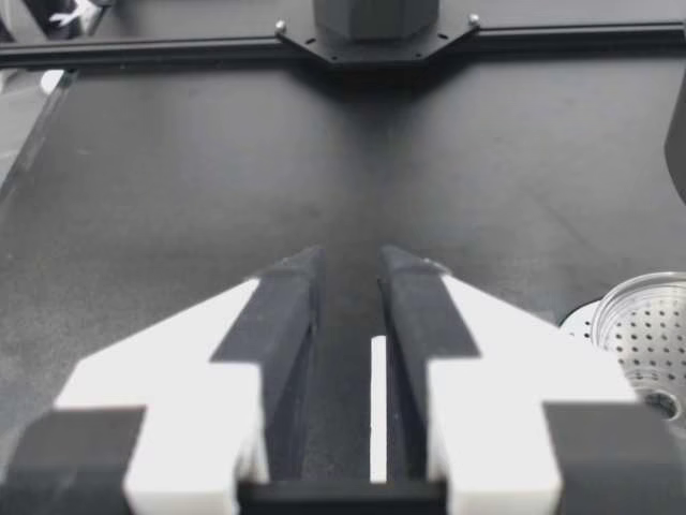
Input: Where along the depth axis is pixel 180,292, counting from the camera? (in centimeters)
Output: 49 centimeters
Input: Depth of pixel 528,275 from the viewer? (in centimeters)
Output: 48 centimeters
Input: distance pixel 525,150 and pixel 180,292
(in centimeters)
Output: 31 centimeters
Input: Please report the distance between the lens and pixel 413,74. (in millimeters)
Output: 662 millimeters
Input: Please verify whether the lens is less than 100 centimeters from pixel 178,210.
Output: yes
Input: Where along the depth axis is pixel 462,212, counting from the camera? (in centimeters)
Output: 53 centimeters
